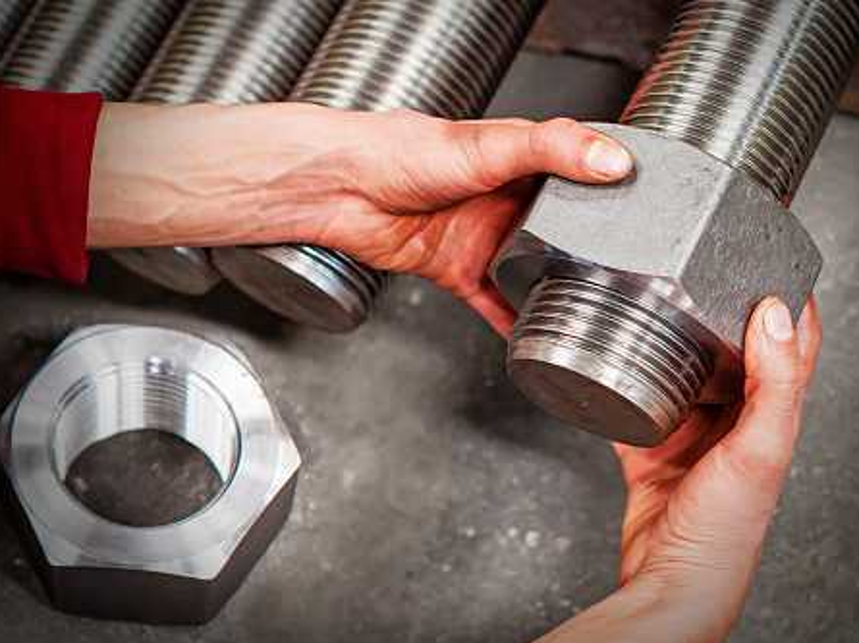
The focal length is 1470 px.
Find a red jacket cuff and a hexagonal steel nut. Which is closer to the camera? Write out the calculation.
Red jacket cuff: at (39, 184), depth: about 63.7 cm
Hexagonal steel nut: at (670, 244), depth: about 57.1 cm
Depths: 57.1 < 63.7
Answer: hexagonal steel nut
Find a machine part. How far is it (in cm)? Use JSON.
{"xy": [136, 402], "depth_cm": 74.6}
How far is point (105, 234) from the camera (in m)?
0.667
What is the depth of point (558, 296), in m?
0.604
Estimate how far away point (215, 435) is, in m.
0.739
